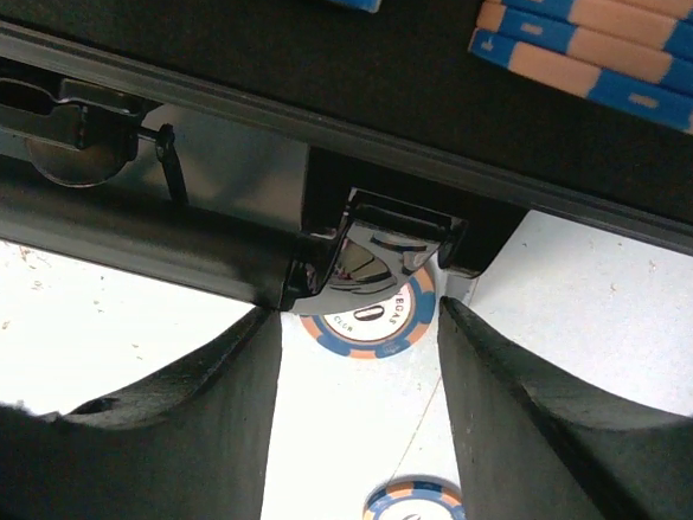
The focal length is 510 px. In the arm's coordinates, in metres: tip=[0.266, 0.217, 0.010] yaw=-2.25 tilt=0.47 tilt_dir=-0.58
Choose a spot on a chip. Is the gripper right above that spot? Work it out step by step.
Chip: at (376, 331)
Going straight down, the gripper lands at: (359, 305)
Error right in the picture ≈ 0.005 m
Error up in the picture ≈ -0.009 m
Picture right, in the arm's axes = (cos(yaw), sin(yaw)) = (cos(-2.25), sin(-2.25)) = (-0.628, -0.778)
Picture up, in the arm's axes = (-sin(yaw), cos(yaw)) = (0.778, -0.628)
Move = error right × picture right + error up × picture up = 0.005 × (-0.628, -0.778) + (-0.009) × (0.778, -0.628) = (-0.010, 0.002) m
Target = tip + move = (0.266, 0.217) + (-0.010, 0.002) = (0.256, 0.219) m
Length of the move = √((-0.010)² + 0.002²) = 0.010 m
Lined up (within 0.02 m)? 0.010 < 0.02, so yes
